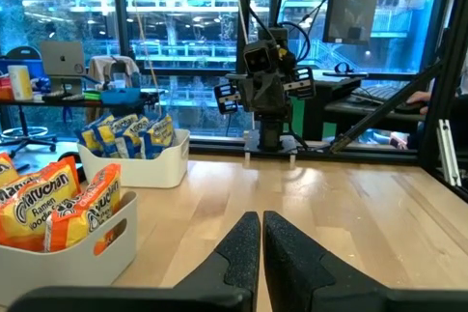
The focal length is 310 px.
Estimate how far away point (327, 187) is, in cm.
60.2
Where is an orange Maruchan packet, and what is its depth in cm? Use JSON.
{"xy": [13, 219], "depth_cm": 27.3}
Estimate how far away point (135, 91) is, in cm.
210.1
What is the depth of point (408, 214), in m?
0.508
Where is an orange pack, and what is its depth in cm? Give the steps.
Position in the image: (79, 214)
Opposite edges: (74, 198), (98, 226)
Size in pixels = √((98 - 74)² + (226 - 198)²) = 37 px
True size ≈ 3.5 cm
Depth = focal length · true size / size in pixels = 310 · 3.5 / 37 = 29.3 cm
